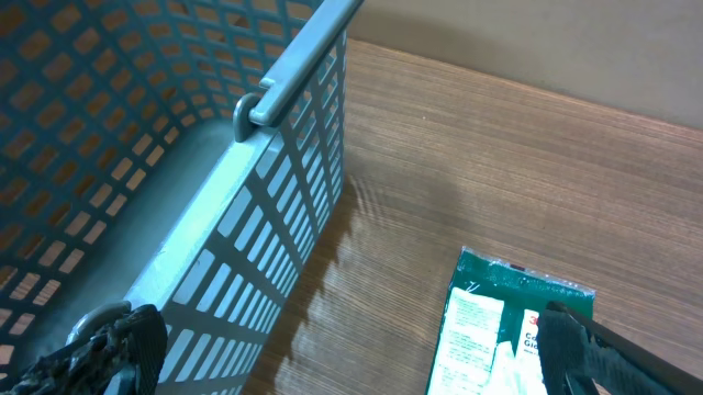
Do I correct left or right to get aligned with the green packet at (501, 292)?
right
Looking at the gripper, is the basket at (171, 113) off to its left or its right?
left
Give the along-axis distance from the fingertip plane to the basket at (171, 113). Use inches. Round it. Say it as you would aloud.
fifteen inches
Along the gripper's pointing direction, would the green packet at (501, 292) lie beyond a 6 inches advance?
yes
